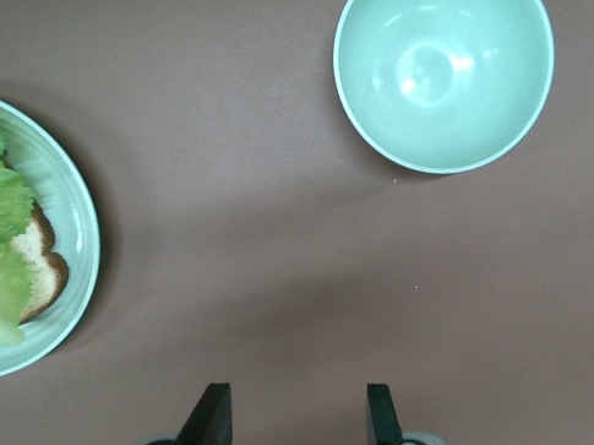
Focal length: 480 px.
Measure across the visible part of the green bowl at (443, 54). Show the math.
Real span ~ 13.5 cm
Opposite edges: (333, 73), (553, 41)
Span in pixels = sqrt((553 - 333)**2 + (73 - 41)**2) = 222 px
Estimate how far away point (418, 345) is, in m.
0.367
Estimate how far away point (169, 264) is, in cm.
34.6
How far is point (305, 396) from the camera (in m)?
0.367
